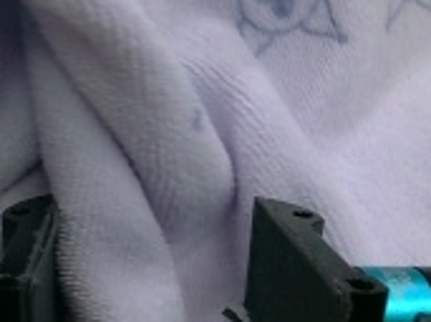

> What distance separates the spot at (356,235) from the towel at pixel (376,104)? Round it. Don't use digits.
Two inches
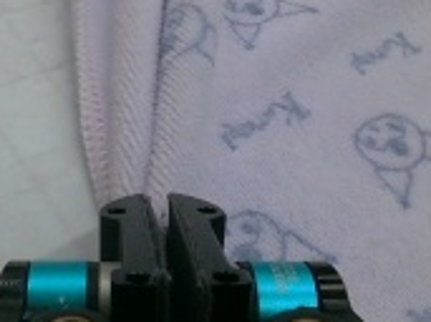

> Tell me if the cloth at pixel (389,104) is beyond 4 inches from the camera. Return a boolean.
True
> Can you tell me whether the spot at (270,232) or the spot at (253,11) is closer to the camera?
The spot at (270,232)
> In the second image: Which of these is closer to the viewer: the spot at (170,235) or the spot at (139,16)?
The spot at (170,235)
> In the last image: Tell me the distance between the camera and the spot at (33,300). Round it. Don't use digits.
Three inches
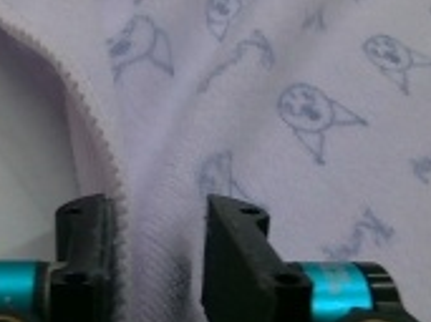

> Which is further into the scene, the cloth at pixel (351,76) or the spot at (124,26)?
The cloth at pixel (351,76)
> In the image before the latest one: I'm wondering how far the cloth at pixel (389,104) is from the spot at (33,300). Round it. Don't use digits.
Five inches
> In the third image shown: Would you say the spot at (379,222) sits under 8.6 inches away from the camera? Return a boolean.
True
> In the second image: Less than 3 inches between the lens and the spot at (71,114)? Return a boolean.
False
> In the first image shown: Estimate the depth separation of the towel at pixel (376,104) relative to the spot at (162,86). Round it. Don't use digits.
Two inches
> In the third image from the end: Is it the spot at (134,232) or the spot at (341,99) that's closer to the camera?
The spot at (134,232)
